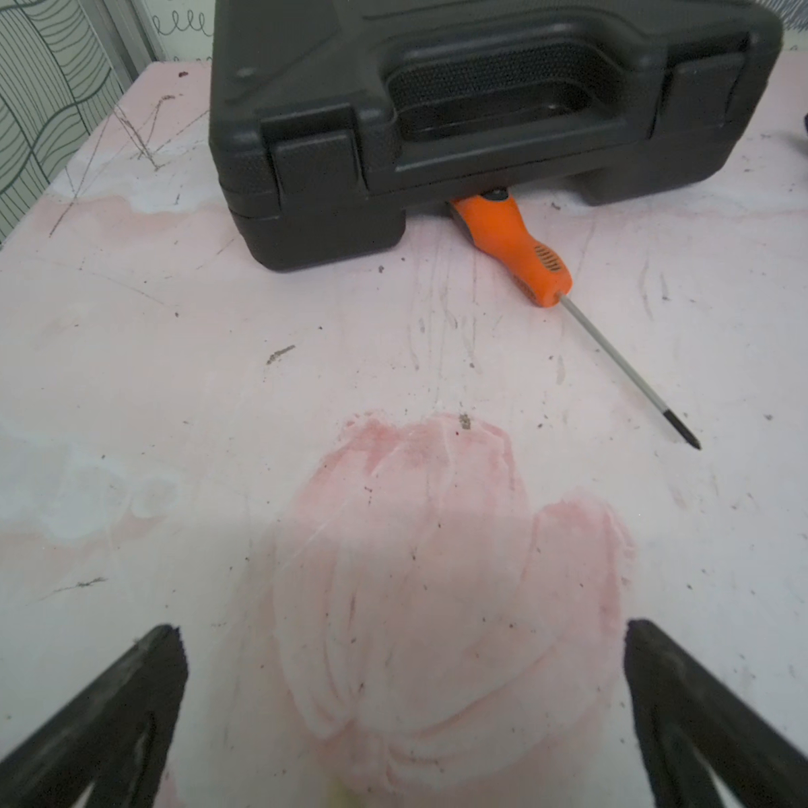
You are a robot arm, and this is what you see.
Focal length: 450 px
Compute the lateral displacement of the orange-handled screwdriver at column 524, row 255 from the center of the fingertips.
Options: right: 2.0 in | left: 2.0 in

right: 2.0 in

Should the arm shift up or down, in the image from its camera, to be aimed at the orange-handled screwdriver at column 524, row 255?
Options: up | down

up

How far does the hand need to go straight ahead to be even with the orange-handled screwdriver at column 524, row 255?
Options: 2.5 in | 0.6 in | 5.2 in | 1.2 in

5.2 in

